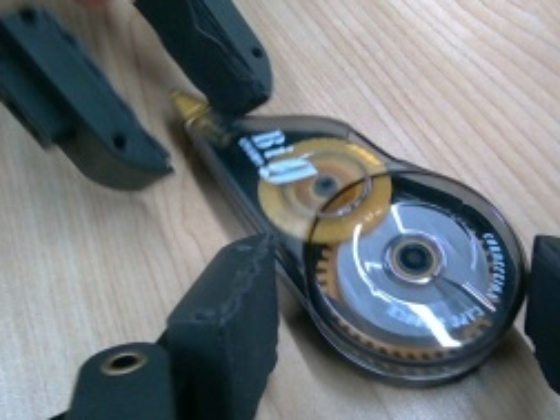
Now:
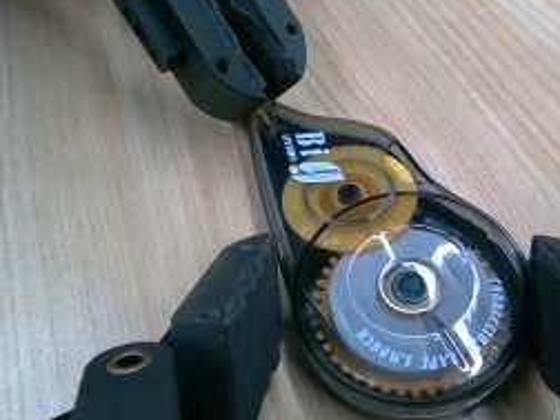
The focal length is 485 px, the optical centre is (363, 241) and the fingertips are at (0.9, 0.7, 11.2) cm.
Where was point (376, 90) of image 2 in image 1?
[280, 104]
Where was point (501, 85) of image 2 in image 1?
[405, 98]
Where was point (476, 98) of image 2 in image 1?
[381, 112]
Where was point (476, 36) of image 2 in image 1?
[382, 49]
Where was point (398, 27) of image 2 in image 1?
[304, 39]
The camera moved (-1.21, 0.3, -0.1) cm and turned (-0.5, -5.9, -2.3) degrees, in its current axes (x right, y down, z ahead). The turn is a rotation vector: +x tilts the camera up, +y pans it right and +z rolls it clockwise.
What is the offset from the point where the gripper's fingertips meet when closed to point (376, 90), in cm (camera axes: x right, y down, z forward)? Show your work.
In image 1: (280, 104)
Lens distortion: small
Without the rotation = (280, 104) rotated by (0.5, 5.9, 2.3) degrees = (336, 99)
Shift in x = 336 - 376 = -40 px
Pixels from centre = 336 - 363 = -27 px
Depth = (focal length * move right - pixels from centre * move ahead) / shift = (485 * (-1.21) - (-27) * (-0.1)) / (-40) = (-586.85 - 2.7) / (-40) = -589.55 / (-40) = 14.7 cm
Right of the camera = (x - centre x) * depth / focal length = (376 - 363) * 14.7 / 485 = 0.4 cm
Down from the camera = (y - centre y) * depth / focal length = (90 - 241) * 14.7 / 485 = -4.6 cm
Offset = (right, down, depth) - fingertips = (0.4, -4.6, 14.7) - (0.9, 0.7, 11.2) = (-0.5, -5.3, 3.5) cm
Is that point where the fingertips would close? no
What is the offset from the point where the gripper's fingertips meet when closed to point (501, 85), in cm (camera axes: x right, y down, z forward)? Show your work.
In image 1: (405, 98)
Lens distortion: small
Without the rotation = (405, 98) rotated by (0.5, 5.9, 2.3) degrees = (462, 94)
Shift in x = 462 - 501 = -39 px
Pixels from centre = 462 - 363 = 99 px
Depth = (focal length * move right - pixels from centre * move ahead) / shift = (485 * (-1.21) - 99 * (-0.1)) / (-39) = (-586.85 - (-9.9)) / (-39) = -576.95 / (-39) = 14.8 cm
Right of the camera = (x - centre x) * depth / focal length = (501 - 363) * 14.8 / 485 = 4.2 cm
Down from the camera = (y - centre y) * depth / focal length = (85 - 241) * 14.8 / 485 = -4.8 cm
Offset = (right, down, depth) - fingertips = (4.2, -4.8, 14.8) - (0.9, 0.7, 11.2) = (3.3, -5.5, 3.6) cm
Is that point where the fingertips would close? no
